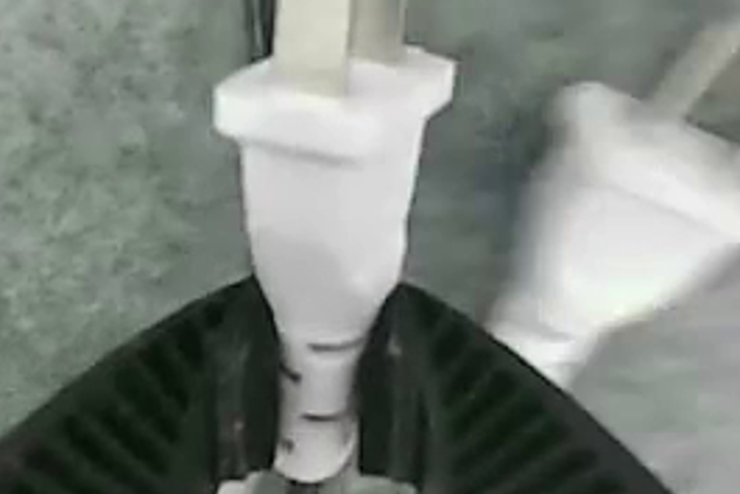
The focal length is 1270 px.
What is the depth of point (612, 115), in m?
0.14
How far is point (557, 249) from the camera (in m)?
0.14
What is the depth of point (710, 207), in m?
0.14
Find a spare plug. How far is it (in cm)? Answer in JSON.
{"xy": [638, 221], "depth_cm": 13.9}
